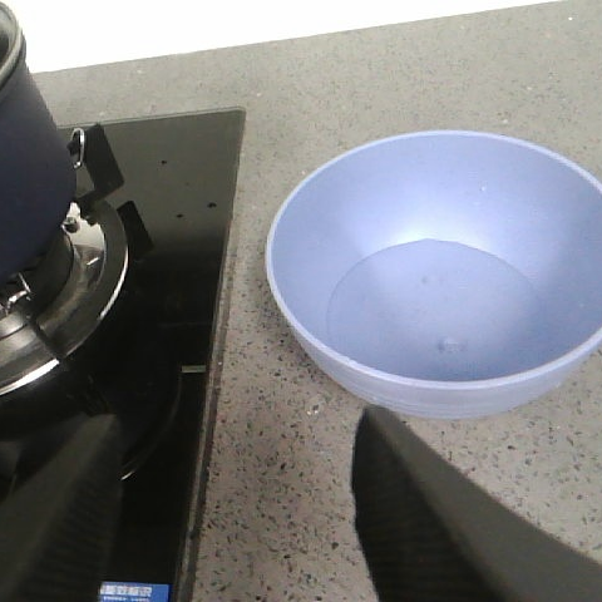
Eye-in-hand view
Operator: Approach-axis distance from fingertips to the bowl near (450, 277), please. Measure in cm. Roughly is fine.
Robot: ~21 centimeters
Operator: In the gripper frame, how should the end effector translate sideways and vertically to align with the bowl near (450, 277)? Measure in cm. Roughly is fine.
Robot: 11 centimeters right; 4 centimeters down
